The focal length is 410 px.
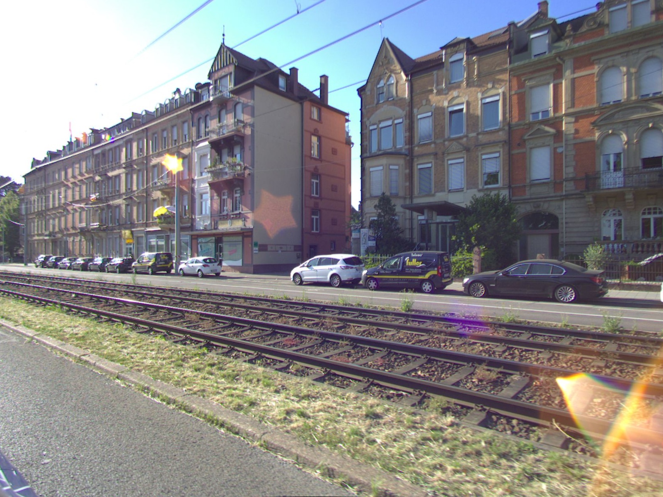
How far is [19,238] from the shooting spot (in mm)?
75183

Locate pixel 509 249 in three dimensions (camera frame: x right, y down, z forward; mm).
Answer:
(10325, 41, 24442)

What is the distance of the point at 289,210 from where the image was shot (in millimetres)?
36076

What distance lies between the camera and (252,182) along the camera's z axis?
33.1 metres

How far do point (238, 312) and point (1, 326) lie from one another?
16.9 ft

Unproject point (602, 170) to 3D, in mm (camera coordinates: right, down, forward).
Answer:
(14925, -4183, 23377)

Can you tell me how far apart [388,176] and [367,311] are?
21362 millimetres

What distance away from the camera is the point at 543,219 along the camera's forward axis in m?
31.1

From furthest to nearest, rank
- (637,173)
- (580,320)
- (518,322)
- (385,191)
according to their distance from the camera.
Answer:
(385,191), (637,173), (580,320), (518,322)

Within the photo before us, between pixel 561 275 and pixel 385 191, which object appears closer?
pixel 561 275

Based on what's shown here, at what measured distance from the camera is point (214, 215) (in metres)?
36.5

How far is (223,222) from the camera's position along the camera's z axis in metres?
35.4

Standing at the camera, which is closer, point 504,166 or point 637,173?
point 637,173

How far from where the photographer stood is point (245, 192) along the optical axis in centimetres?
3364

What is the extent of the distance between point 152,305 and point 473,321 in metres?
9.65

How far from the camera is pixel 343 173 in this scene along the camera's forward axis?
41.6 meters

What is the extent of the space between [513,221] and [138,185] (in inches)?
1558

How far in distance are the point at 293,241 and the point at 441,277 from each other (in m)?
20.1

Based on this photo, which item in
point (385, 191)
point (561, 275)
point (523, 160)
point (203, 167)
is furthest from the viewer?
point (203, 167)

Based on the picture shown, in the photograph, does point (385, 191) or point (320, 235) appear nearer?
point (385, 191)

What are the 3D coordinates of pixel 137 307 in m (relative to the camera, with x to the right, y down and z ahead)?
(-5.64, 1.67, 11.84)

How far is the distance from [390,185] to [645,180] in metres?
14.8

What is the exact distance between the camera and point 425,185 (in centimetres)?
3571
